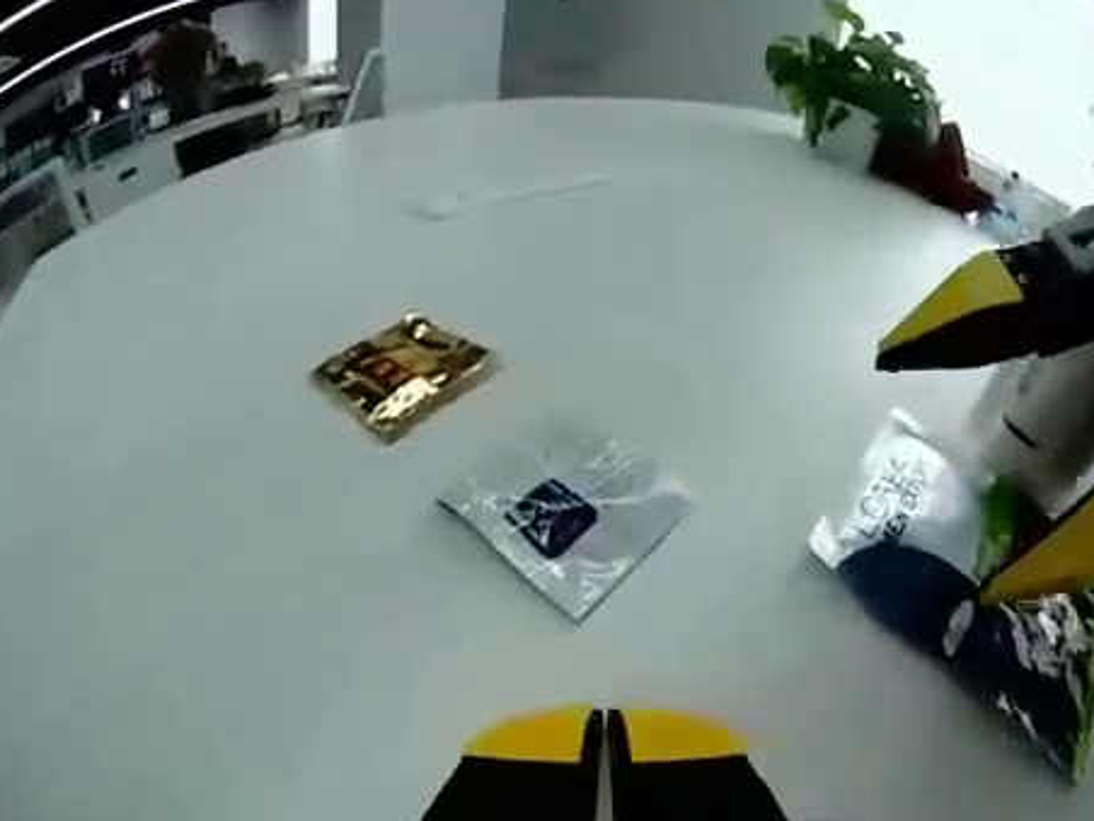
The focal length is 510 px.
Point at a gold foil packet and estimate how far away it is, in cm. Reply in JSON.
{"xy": [400, 371], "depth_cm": 20.4}
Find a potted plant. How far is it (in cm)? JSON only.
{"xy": [858, 83], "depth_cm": 61.2}
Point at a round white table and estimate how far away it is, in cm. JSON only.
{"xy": [163, 526], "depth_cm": 14.3}
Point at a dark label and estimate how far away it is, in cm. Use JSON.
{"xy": [565, 512], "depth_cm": 16.5}
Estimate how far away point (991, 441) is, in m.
0.188
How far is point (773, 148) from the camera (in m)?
0.697
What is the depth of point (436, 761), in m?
0.110
